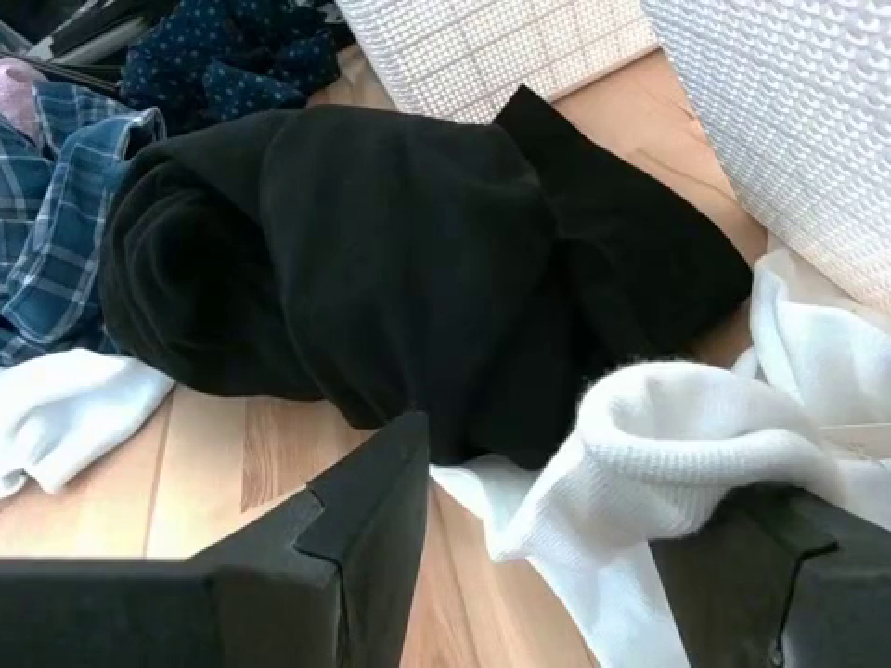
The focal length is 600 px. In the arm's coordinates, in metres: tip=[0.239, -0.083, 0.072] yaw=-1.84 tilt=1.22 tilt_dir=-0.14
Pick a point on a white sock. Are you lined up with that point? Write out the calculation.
White sock: at (741, 436)
Where the gripper would land if lowered straight down: (605, 613)
Error right in the picture ≈ 0.030 m
Error up in the picture ≈ -0.024 m, ignoring height (the point only appears above the landing spot because of the viewpoint)
Picture right, in the arm's axes = (cos(yaw), sin(yaw)) = (cos(-1.84), sin(-1.84)) = (-0.266, -0.964)
Picture up, in the arm's axes = (-sin(yaw), cos(yaw)) = (0.964, -0.266)
Move = error right · picture right + error up · picture up = 0.030 · (-0.266, -0.964) + (-0.024) · (0.964, -0.266) = (-0.031, -0.023) m
Target = tip + move = (0.239, -0.083) + (-0.031, -0.023) = (0.208, -0.106) m
Length of the move = √((-0.031)² + (-0.023)²) = 0.039 m
Lined up (within 0.02 m)? 0.039 ≥ 0.02, so no
